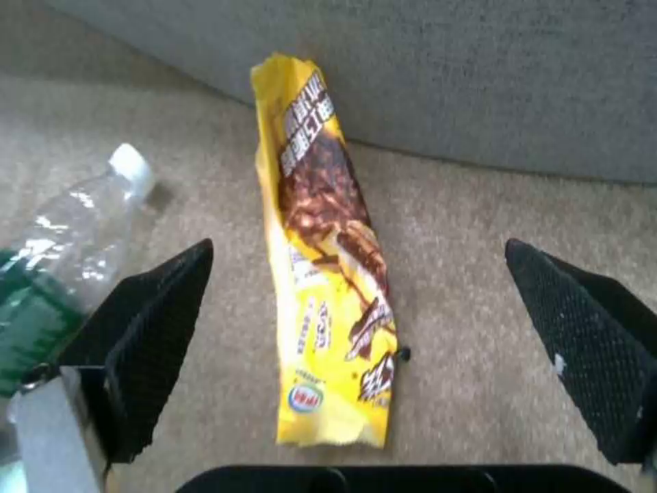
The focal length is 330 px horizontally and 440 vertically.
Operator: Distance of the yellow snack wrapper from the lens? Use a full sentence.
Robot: The scene depth at the yellow snack wrapper is 0.219 metres.
